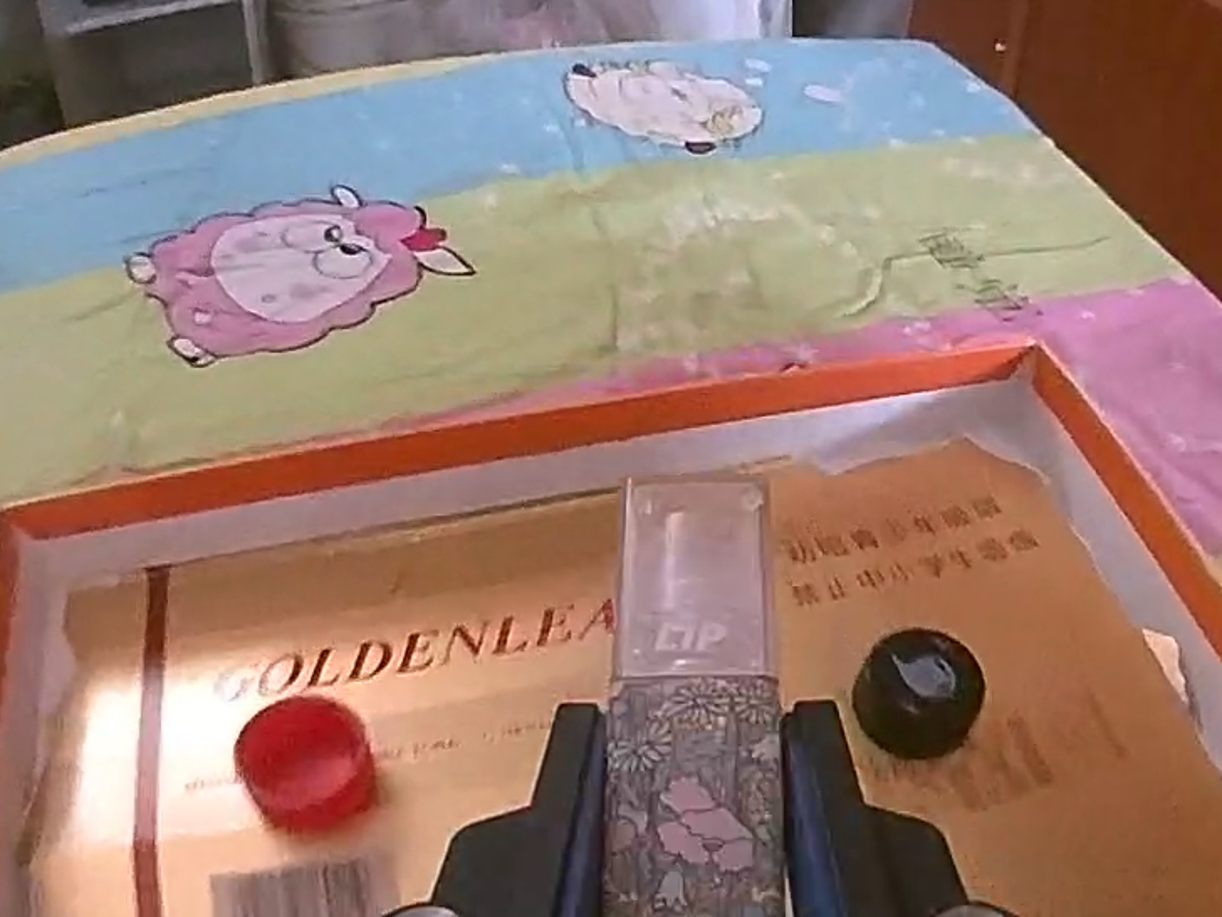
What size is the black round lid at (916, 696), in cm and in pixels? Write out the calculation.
Physical size ≈ 3.0 cm
Endpoints: (889, 751), (947, 635)
Size in the image = √((947 - 889)² + (751 - 635)²) = 130 px
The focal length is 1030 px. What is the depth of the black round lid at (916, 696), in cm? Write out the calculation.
Distance = focal length × physical size / size in the image = 1030 × 3.0 / 130 = 23.8 cm
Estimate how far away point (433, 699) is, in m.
0.232
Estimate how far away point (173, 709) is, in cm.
22.2
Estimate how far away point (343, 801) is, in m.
0.202
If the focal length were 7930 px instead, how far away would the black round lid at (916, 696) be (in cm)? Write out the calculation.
Distance = focal length × physical size / size in the image = 7930 × 3.0 / 130 = 183.0 cm
